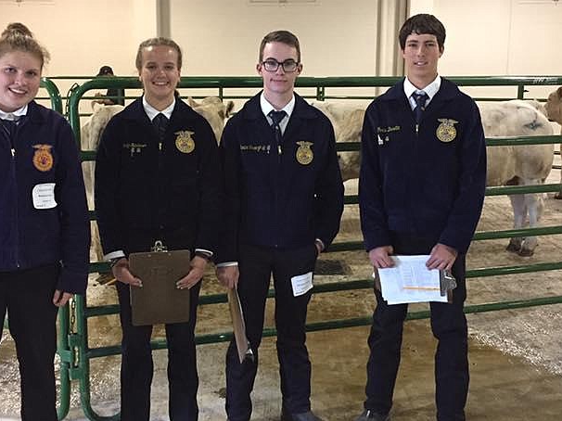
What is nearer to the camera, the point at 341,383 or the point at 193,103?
the point at 341,383

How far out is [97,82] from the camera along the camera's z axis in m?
2.99

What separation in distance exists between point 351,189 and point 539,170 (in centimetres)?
300

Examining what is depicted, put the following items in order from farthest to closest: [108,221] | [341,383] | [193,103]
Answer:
[193,103] > [341,383] > [108,221]

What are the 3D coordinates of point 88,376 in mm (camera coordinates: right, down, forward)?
(-878, 755, 3215)

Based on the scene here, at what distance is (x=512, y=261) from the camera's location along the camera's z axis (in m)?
6.11

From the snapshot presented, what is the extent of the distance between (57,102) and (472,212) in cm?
175

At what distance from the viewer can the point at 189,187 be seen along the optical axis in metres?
2.65

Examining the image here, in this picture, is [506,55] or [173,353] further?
[506,55]

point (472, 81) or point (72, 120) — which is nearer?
point (72, 120)

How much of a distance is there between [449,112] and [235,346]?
4.18 ft

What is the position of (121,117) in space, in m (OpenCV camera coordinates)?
(-0.59, -0.34, 2.58)

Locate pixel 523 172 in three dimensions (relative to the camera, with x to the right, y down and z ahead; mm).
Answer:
(2138, -332, 6400)

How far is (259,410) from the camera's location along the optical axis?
3.37 metres

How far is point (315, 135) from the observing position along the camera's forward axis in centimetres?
278

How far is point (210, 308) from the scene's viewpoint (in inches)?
192

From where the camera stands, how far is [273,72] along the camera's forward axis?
268cm

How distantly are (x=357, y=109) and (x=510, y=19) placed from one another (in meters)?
6.93

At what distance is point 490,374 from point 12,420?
8.01ft

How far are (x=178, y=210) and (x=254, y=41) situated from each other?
9757 millimetres

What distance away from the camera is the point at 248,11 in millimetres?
11865

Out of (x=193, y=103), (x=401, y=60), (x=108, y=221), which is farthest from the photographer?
(x=401, y=60)

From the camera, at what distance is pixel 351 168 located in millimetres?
6493
